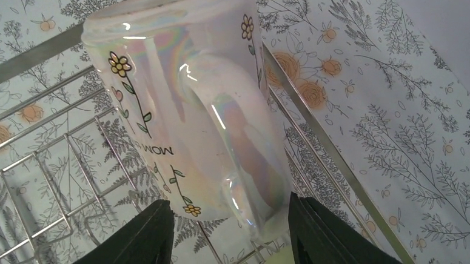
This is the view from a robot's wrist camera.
The cream mug doesn't move. Which direction in the frame, up or down, does the handle have to travel to reach it?
Answer: up
Relative to the gripper, is the cream mug on the right? Return a boolean.
Answer: false
